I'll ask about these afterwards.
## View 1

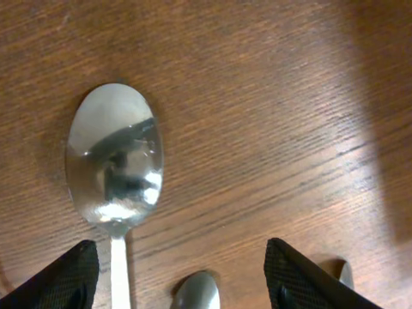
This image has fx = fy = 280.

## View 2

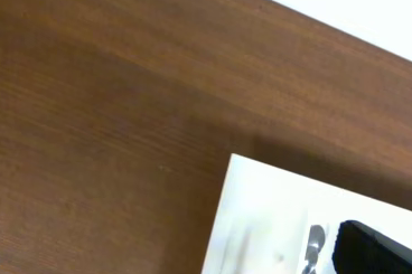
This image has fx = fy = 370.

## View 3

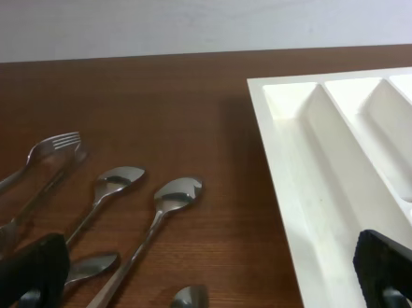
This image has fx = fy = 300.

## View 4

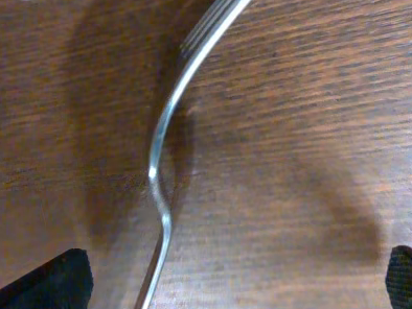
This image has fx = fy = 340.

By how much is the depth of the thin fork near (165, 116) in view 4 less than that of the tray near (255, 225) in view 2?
12.2 in
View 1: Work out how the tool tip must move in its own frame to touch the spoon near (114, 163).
1.1 in to the left / 0.6 in up / 1.4 in forward
